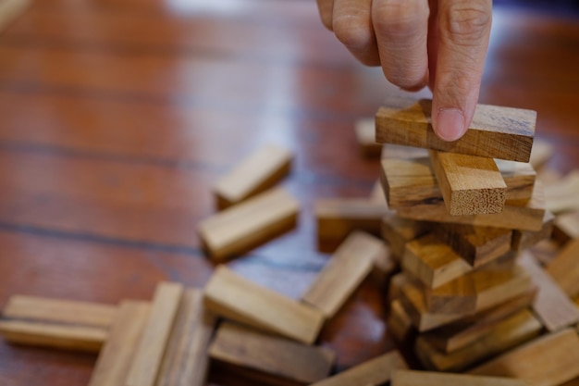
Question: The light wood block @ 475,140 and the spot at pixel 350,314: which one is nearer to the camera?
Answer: The light wood block @ 475,140

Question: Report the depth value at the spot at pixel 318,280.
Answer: Around 42.2 cm

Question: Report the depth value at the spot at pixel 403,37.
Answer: Around 32.4 cm

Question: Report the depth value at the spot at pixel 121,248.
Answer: Around 44.7 cm

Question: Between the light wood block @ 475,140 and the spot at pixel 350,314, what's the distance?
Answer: Around 11.6 cm

